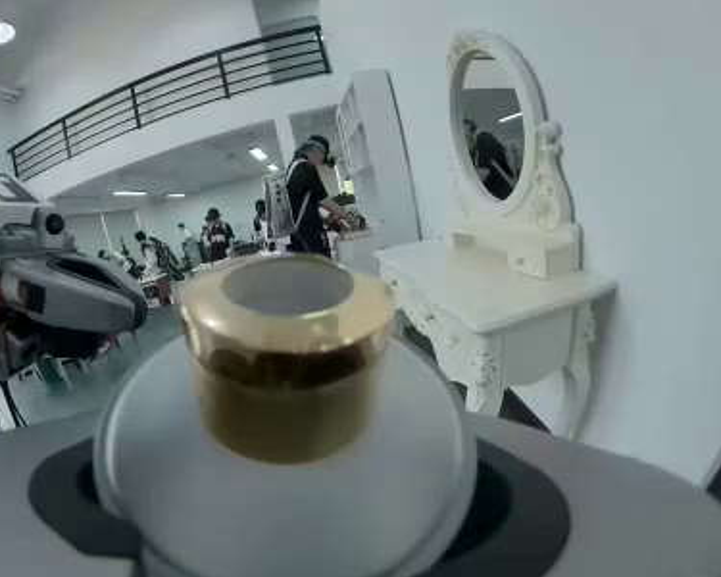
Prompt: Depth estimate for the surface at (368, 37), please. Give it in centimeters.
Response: 208.0

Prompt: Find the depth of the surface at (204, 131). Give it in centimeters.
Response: 394.4

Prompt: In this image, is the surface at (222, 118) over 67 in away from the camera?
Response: Yes

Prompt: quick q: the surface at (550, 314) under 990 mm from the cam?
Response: Yes

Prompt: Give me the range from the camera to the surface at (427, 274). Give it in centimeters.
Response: 116.3

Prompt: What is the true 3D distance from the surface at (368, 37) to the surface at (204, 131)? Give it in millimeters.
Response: 3279

